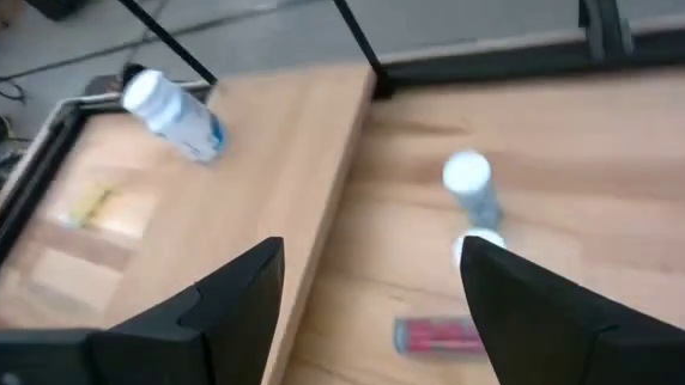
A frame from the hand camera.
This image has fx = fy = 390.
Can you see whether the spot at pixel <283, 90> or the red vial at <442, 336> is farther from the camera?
The spot at pixel <283, 90>
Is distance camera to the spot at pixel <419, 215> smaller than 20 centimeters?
No
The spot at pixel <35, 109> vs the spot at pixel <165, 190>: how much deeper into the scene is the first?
291.4 centimeters
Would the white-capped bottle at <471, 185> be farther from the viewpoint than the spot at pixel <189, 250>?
No
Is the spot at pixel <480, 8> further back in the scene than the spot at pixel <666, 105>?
Yes
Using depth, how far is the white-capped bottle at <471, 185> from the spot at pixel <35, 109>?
416.8 centimeters
